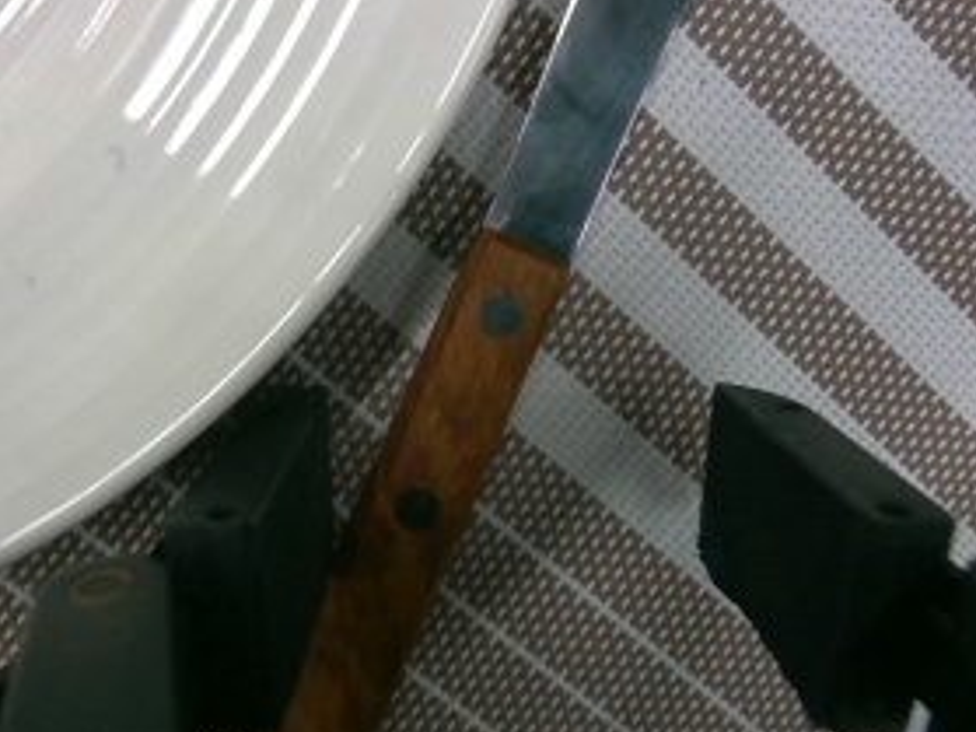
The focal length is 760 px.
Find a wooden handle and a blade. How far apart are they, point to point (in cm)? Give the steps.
Wooden handle: pixel (411, 520), depth ≈ 9.2 cm
Blade: pixel (557, 208), depth ≈ 10.6 cm
Gap across the image ≈ 4.5 cm
Depth gap = 10.6 − 9.2 = 1.4 cm
Distance = √(gap across the image² + depth gap²) = √(4.5² + 1.4²) = 4.7 cm
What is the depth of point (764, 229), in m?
0.112
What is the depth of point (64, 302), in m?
0.085
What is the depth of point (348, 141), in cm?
7.8
